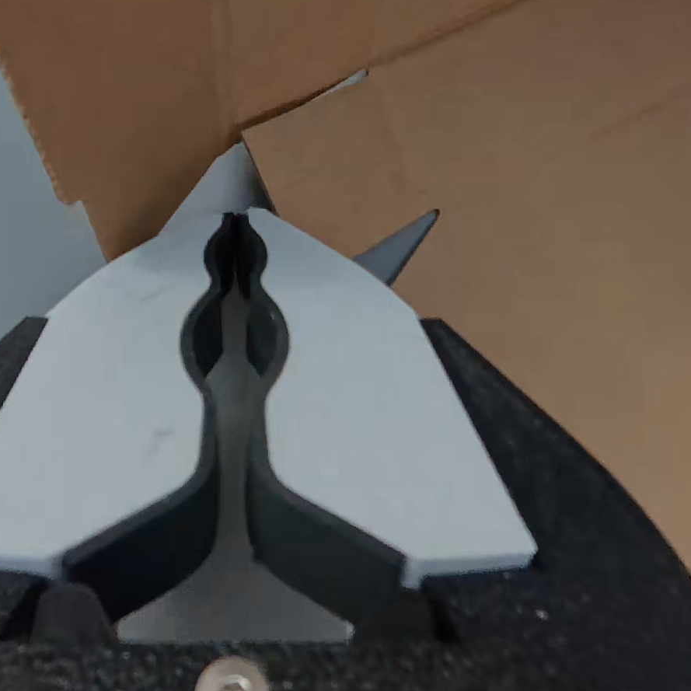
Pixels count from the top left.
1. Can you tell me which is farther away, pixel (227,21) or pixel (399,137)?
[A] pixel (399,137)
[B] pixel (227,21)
A
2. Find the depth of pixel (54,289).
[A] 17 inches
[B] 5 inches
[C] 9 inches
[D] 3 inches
B
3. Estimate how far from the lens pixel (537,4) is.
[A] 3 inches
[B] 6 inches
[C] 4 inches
B
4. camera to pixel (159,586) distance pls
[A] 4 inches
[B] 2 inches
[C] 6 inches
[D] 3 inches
D
